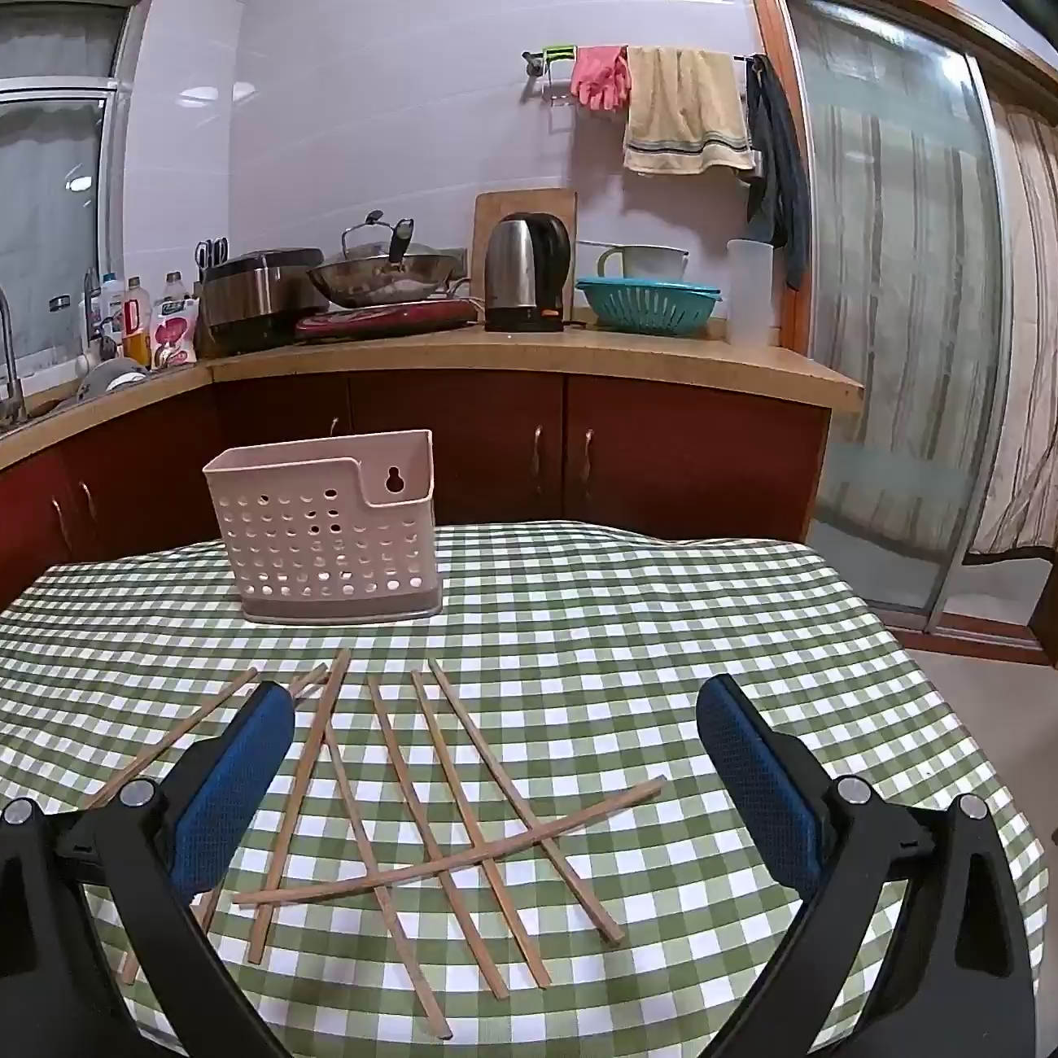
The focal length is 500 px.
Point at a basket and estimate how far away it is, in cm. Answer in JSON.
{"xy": [327, 526], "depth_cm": 36.9}
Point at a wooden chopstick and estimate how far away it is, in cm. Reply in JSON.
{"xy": [490, 971], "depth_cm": 16.4}
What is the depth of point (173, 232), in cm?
110.1
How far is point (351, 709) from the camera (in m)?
0.323
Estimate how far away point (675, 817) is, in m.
0.237
